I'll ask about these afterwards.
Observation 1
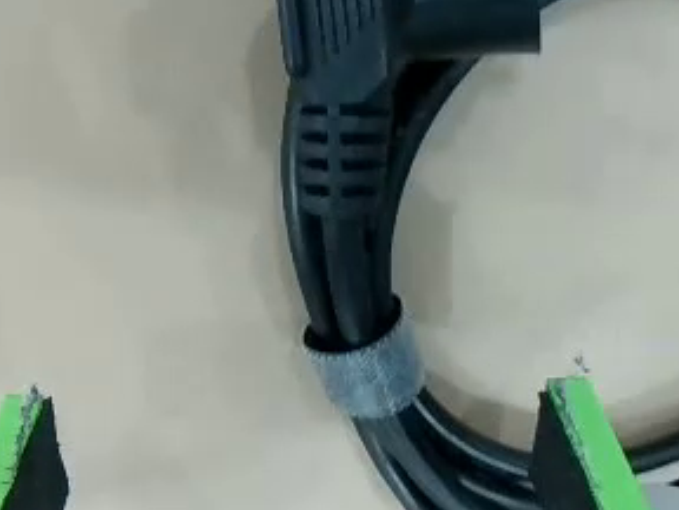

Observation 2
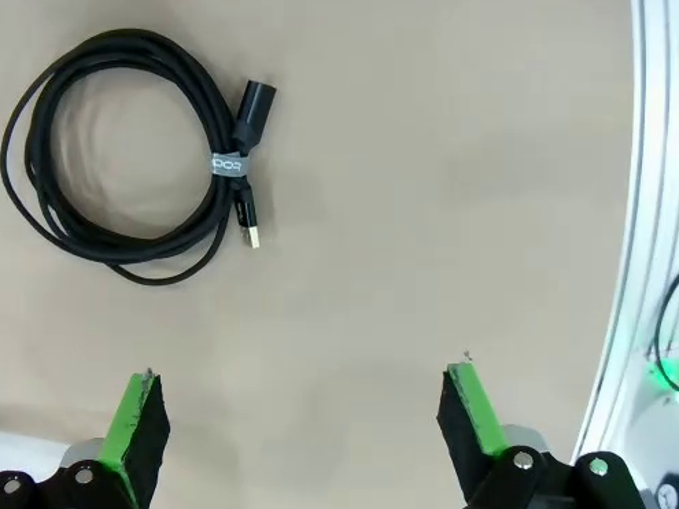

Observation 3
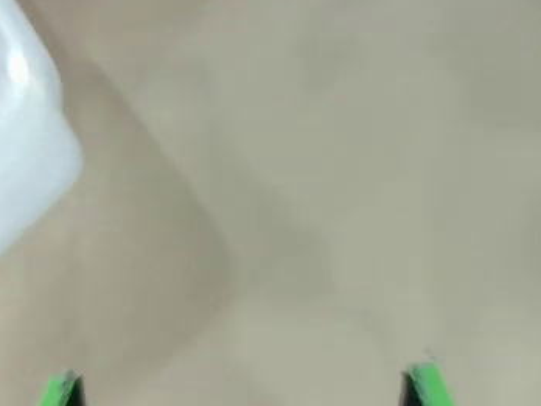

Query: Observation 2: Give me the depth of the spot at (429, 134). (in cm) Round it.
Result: 25cm
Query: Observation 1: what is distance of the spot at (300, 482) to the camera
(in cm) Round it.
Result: 18cm
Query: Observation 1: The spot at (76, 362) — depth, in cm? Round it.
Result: 16cm
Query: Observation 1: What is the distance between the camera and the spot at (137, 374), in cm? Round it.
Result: 16cm
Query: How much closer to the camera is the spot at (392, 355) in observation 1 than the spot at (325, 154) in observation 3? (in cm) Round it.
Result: 16cm
